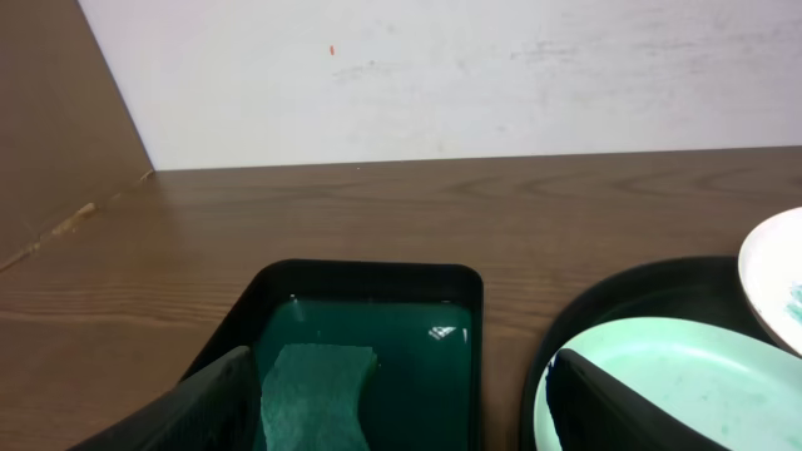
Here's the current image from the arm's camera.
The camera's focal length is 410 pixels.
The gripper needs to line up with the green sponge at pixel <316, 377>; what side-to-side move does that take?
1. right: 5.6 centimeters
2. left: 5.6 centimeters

2

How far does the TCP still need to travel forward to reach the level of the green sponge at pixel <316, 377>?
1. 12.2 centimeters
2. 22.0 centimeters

1

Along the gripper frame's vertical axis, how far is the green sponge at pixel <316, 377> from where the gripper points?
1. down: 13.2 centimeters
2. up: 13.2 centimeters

1

